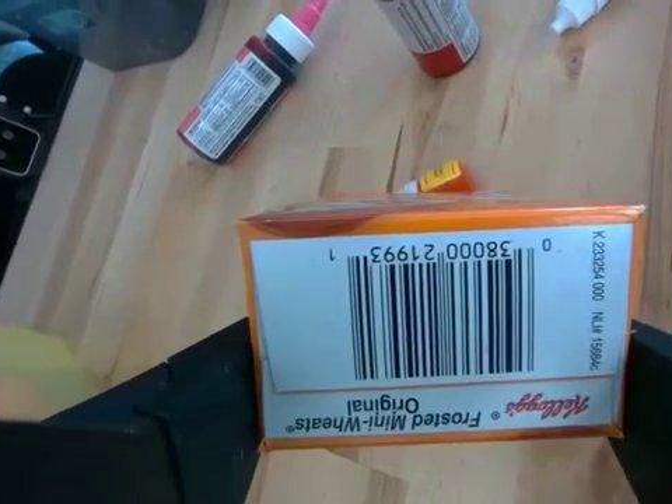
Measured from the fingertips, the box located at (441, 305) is 0.032 meters away.
